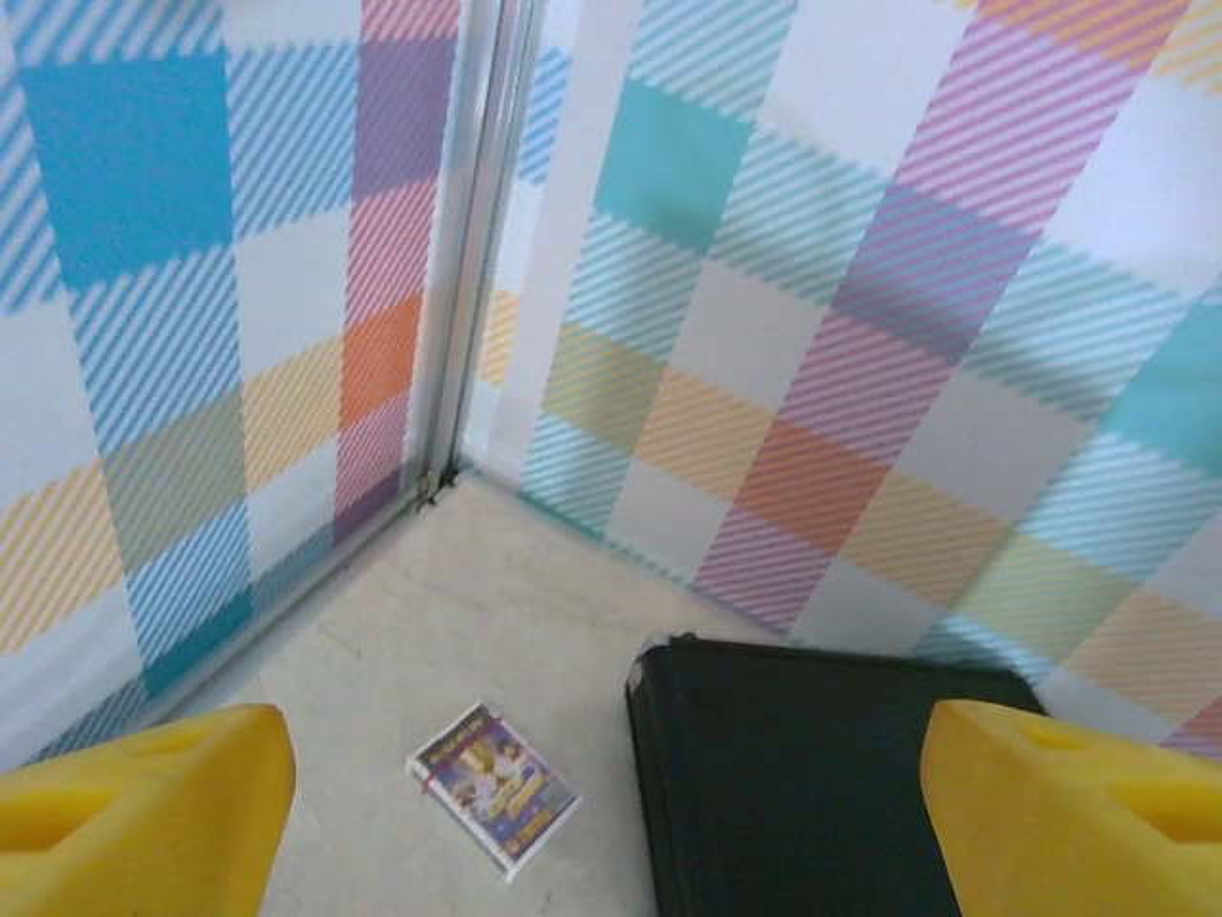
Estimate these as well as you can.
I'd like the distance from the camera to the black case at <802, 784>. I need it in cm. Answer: 42.6
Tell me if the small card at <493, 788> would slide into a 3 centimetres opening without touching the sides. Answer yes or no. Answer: No
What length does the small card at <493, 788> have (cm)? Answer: 8.6
